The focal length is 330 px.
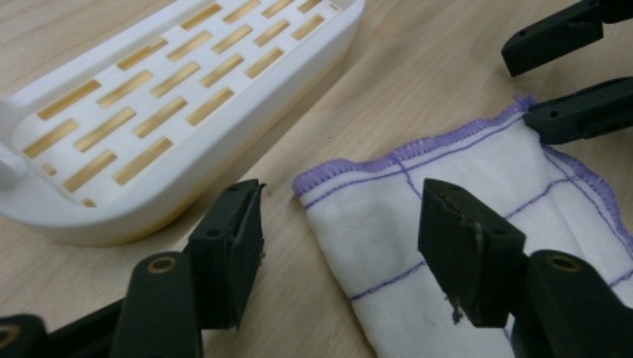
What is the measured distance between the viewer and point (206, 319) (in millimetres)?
69

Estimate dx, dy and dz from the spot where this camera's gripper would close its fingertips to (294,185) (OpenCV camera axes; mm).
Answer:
(-18, -5, 13)

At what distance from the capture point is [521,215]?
128 millimetres

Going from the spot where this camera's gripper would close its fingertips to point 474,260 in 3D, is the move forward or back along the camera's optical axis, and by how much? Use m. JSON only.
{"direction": "back", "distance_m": 0.045}

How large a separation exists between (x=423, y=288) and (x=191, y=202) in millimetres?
86

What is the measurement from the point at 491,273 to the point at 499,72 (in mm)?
156

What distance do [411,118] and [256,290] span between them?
0.343 ft

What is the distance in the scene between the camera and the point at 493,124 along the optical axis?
0.152 metres

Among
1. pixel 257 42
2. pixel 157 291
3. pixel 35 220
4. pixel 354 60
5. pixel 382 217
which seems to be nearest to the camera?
pixel 157 291

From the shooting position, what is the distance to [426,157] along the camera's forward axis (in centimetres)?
13.4

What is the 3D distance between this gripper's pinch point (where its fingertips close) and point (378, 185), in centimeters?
1.6

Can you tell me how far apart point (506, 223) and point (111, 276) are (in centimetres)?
11.6

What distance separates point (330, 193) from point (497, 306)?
0.066m

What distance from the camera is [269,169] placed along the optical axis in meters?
0.131

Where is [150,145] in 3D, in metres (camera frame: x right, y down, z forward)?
(-0.058, -0.012, 0.113)

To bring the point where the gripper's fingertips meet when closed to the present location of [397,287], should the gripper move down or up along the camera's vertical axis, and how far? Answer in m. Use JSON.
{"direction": "down", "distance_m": 0.030}

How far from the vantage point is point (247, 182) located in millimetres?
98

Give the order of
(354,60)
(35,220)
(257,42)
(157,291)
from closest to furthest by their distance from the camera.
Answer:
(157,291)
(35,220)
(257,42)
(354,60)

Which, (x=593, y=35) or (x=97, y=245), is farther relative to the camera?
(x=593, y=35)

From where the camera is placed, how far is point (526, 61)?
0.544ft

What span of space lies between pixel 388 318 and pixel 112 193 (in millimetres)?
99

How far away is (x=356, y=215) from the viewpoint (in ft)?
0.388

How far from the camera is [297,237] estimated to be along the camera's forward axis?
122 millimetres

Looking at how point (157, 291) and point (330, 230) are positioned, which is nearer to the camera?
point (157, 291)

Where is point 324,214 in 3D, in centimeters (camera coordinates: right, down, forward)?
(0.3, 1.3, 11.9)

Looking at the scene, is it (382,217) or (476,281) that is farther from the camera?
(382,217)

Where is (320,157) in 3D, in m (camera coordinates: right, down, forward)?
(0.001, -0.009, 0.138)
